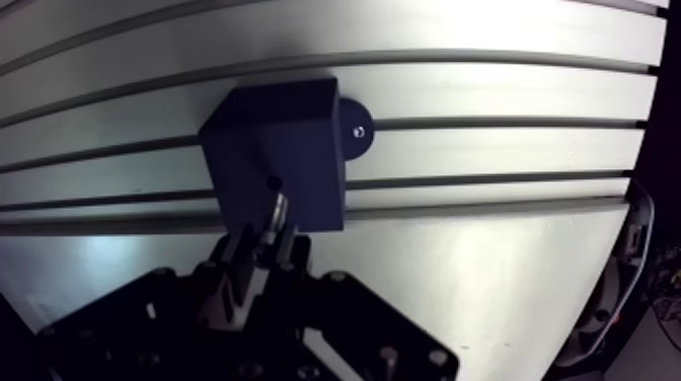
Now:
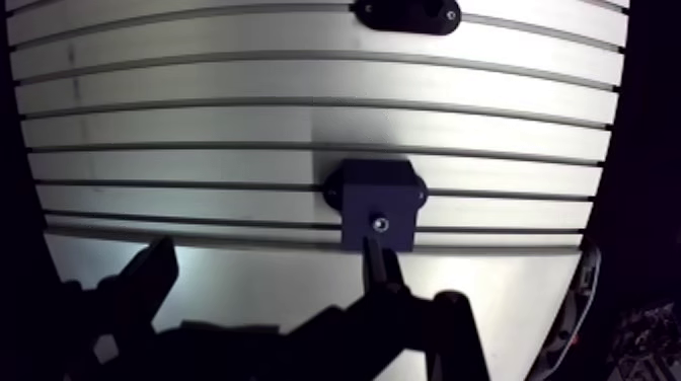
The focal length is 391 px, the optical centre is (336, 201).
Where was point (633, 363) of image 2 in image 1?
[669, 303]
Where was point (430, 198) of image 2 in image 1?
[378, 134]
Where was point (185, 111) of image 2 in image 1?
[36, 67]
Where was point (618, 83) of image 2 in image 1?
out of view
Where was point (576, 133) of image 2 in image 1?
[613, 20]
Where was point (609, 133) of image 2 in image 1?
[664, 22]
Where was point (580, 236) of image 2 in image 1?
[626, 181]
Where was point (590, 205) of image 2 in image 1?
[640, 134]
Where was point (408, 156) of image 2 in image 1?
[335, 70]
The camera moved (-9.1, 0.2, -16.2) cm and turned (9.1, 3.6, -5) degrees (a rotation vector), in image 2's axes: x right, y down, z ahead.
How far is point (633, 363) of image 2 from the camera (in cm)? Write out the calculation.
Match in image 1: (669, 303)
Lens distortion: too large to triangulate
Depth ≈ 163.3 cm
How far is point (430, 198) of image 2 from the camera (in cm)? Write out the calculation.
Match in image 1: (378, 134)
Lens distortion: small
With the camera's turn undone = (378, 134) rotated by (-9.1, -3.6, 5) degrees = (356, 200)
Disparity in x = 356 − 430 = -74 px
Pixels from centre = 356 − 336 = 20 px
Depth = (focal length × move right − pixels from centre × move ahead) ÷ disparity = (391 × (-9.1) − 20 × (-16.2)) ÷ (-74) = (-3558.1 − (-324)) ÷ (-74) = -3234.1 ÷ (-74) = 43.7 cm
